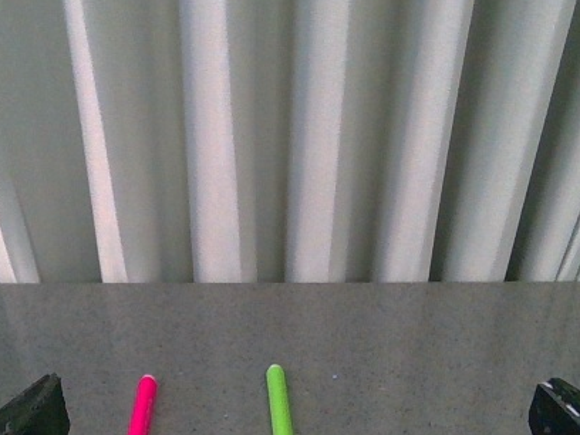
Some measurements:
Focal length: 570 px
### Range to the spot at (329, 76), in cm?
56.4

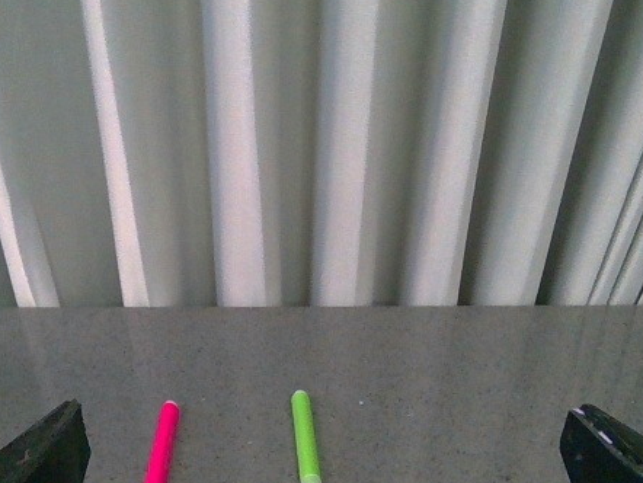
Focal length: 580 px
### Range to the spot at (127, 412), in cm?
48.7

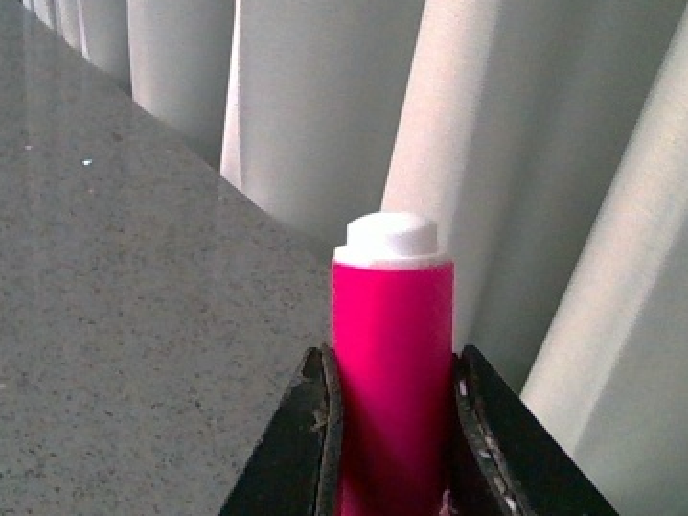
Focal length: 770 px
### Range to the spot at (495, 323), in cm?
44.5

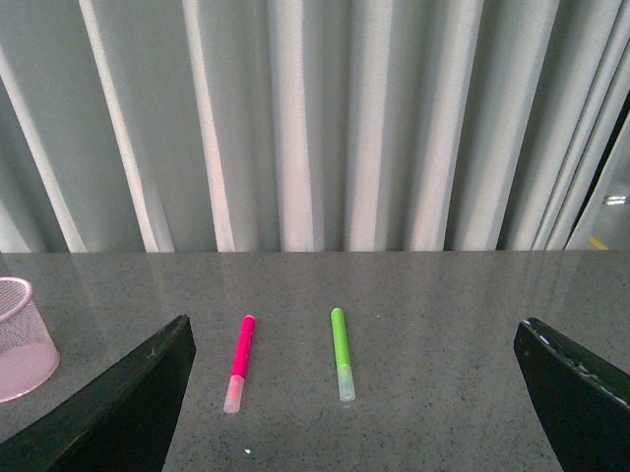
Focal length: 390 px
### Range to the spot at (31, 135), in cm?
55.0

